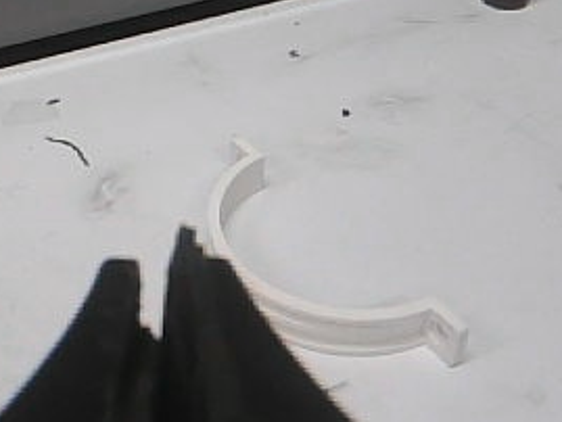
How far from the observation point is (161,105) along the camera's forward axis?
560mm

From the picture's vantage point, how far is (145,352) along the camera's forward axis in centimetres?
11.5

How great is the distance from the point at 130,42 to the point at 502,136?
22.2 centimetres

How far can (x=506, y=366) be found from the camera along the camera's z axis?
0.434 m

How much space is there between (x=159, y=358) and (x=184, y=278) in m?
0.012

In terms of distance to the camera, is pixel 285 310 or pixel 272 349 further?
pixel 285 310

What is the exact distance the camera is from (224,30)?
62.6 cm

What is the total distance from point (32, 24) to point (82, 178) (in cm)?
12.6

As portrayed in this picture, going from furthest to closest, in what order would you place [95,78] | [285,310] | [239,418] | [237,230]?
[95,78] → [237,230] → [285,310] → [239,418]

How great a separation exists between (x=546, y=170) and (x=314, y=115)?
0.396ft

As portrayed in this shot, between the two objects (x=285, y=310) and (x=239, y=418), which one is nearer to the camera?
(x=239, y=418)

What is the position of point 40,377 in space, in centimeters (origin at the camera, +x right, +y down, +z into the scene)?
(-2.2, 1.5, 9.4)

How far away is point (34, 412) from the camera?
87 millimetres

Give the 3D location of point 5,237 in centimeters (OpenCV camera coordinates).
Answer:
(-12.8, 1.3, 47.1)

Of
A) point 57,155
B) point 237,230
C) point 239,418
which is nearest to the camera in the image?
point 239,418

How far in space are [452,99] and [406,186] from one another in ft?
0.284

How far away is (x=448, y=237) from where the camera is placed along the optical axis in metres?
0.492

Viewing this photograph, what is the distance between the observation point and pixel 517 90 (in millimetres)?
590

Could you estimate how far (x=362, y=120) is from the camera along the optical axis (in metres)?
0.560

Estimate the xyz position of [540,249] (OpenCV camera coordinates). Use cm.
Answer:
(11.7, 1.6, 49.0)

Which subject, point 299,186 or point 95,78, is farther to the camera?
point 95,78

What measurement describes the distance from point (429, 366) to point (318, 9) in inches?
11.58

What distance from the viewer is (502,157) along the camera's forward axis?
541 millimetres
